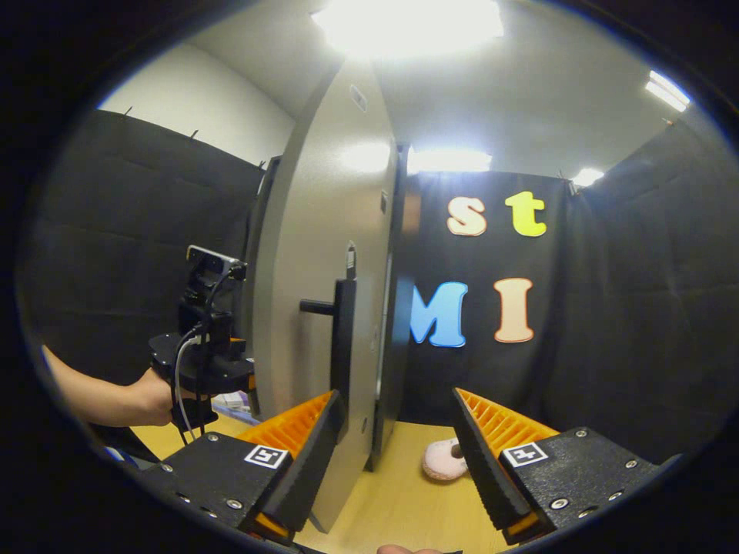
Depth reading at the spot at pixel x=215, y=240? Answer in a sentence.
From where the picture was taken, the spot at pixel x=215, y=240 is about 64.9 centimetres away.
What depth does the camera see the spot at pixel x=453, y=191 at? Answer in a sentence.
The distance between the lens and the spot at pixel x=453, y=191 is 117.8 centimetres.
Estimate the true distance between the spot at pixel x=392, y=297 and the spot at pixel x=349, y=205. Answer in a sentence.
The 3D distance between the spot at pixel x=392, y=297 and the spot at pixel x=349, y=205 comes to 24.0 centimetres.
